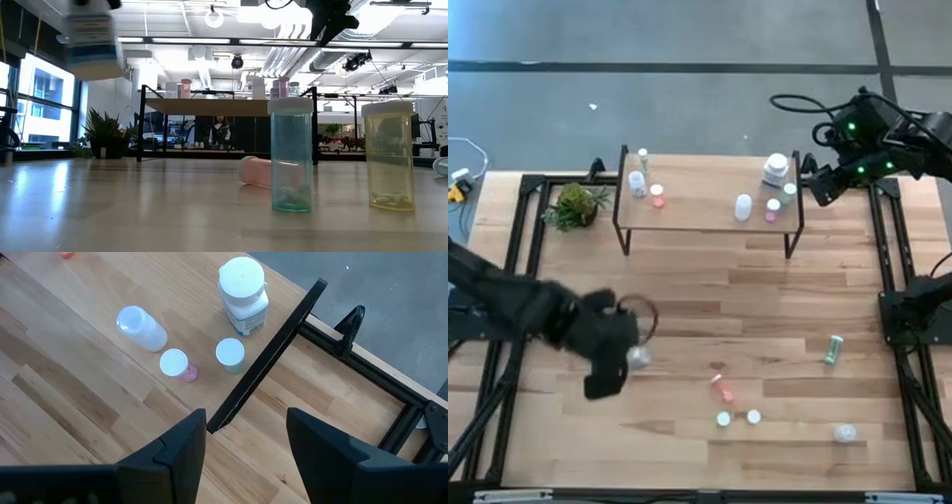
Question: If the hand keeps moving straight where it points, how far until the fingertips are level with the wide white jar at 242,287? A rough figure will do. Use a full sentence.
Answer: The wide white jar at 242,287 lies ahead of the gripper tips, along the gripper axis, by 113 mm.

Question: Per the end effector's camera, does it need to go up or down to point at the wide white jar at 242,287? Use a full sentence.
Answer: Judging by the wrist camera, the tool tip reaches alignment with the wide white jar at 242,287 by moving up.

